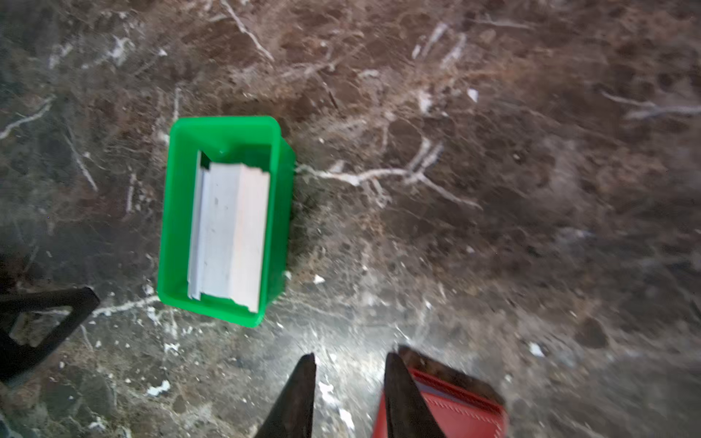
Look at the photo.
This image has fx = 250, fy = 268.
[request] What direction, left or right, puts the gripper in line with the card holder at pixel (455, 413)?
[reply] Right for the card holder at pixel (455, 413).
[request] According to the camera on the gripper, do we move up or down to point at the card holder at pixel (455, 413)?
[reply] Shift down.
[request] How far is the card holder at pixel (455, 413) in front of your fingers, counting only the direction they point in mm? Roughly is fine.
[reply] Estimated 23 mm.
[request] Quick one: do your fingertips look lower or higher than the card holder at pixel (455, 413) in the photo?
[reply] The fingertips are higher in the photo.
